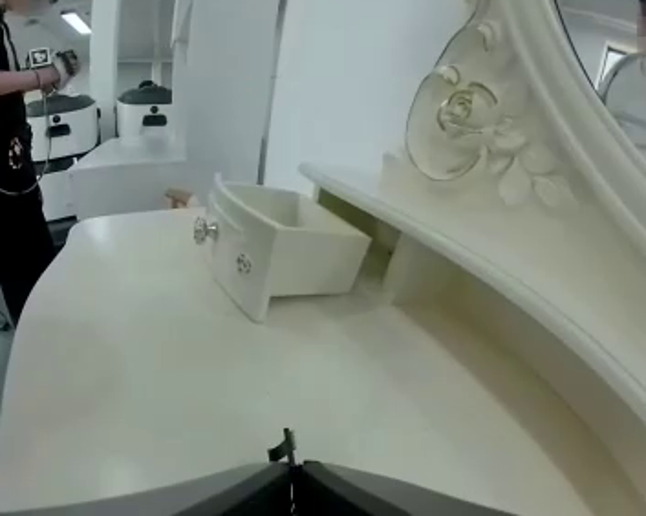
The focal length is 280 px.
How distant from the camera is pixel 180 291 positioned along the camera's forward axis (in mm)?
249

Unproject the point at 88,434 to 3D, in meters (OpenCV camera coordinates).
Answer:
(-0.144, 0.099, 0.110)

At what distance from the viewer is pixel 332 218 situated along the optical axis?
0.324 m

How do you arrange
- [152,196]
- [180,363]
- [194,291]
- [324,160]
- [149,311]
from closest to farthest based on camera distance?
1. [180,363]
2. [149,311]
3. [194,291]
4. [324,160]
5. [152,196]

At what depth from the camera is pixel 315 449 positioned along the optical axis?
139 mm

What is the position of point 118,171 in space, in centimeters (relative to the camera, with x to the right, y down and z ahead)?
(-62.7, -30.9, 76.0)

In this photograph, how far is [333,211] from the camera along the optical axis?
348 millimetres

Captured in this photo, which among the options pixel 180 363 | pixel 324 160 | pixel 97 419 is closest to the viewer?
pixel 97 419

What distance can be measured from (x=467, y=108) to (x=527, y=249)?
0.524 ft

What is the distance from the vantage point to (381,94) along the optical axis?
48.7 cm

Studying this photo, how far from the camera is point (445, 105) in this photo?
30.6 cm

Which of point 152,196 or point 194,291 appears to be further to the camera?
point 152,196

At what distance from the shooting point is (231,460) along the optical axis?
123 mm

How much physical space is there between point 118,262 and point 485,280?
1.181 ft

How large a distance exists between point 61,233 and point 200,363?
2210mm

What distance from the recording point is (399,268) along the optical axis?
10.31 inches

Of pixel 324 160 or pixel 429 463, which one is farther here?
pixel 324 160

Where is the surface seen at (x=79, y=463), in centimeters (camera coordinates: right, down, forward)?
(-14.1, 10.8, 9.3)

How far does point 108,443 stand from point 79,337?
10.9 centimetres

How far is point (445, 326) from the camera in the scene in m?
0.284

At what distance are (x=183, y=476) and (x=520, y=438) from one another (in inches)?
10.10

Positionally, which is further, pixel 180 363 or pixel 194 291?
pixel 194 291
